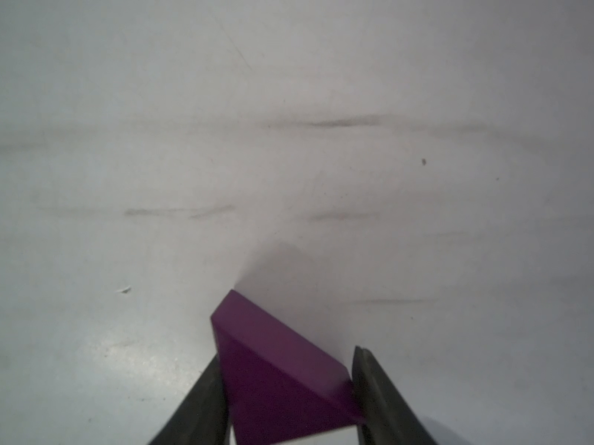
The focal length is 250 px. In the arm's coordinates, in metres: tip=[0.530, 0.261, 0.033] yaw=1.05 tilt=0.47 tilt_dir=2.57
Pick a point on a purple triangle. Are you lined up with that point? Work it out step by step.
Purple triangle: pixel (274, 382)
Where the gripper would land: (298, 364)
Gap right in the image ≈ -0.007 m
Gap up in the image ≈ 0.005 m, after correcting for the viewing angle (in raw pixels, the point is below the landing spot)
Image right, in the arm's axes = (cos(yaw), sin(yaw)) = (cos(1.05), sin(1.05)) = (0.498, 0.867)
Image up, in the arm's axes = (-sin(yaw), cos(yaw)) = (-0.867, 0.498)
Move = gap right × image right + gap up × image up = -0.007 × (0.498, 0.867) + 0.005 × (-0.867, 0.498) = (-0.008, -0.004) m
Target = tip + move = (0.530, 0.261) + (-0.008, -0.004) = (0.522, 0.257) m
Distance to move = √((-0.008)² + (-0.004)²) = 0.009 m
Lined up (within 0.02 m)? 0.009 < 0.02, so yes
